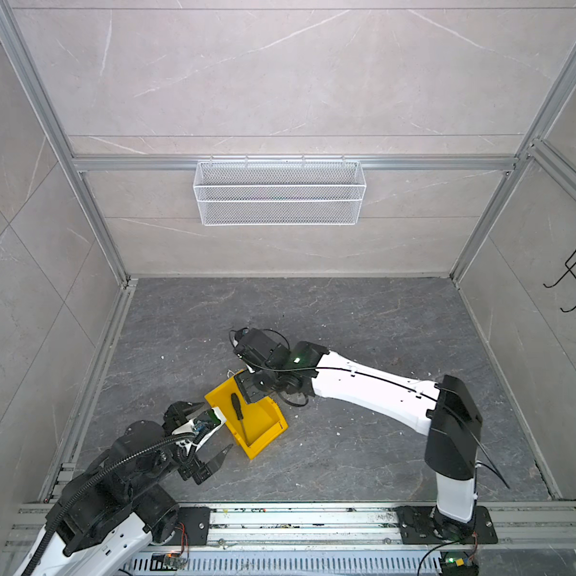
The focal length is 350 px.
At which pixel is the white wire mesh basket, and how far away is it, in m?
(231, 191), 0.924 m
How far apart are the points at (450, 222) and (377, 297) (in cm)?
32.7
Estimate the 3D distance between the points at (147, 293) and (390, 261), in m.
0.848
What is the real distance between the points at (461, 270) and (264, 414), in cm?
86.4
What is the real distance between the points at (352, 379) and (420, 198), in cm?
74.4
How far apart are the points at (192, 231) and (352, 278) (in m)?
0.567
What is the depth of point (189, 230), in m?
1.137
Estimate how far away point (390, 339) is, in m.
1.070
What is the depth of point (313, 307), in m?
1.149
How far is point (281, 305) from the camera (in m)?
1.155
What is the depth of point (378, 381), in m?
0.515
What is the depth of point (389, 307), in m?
1.153
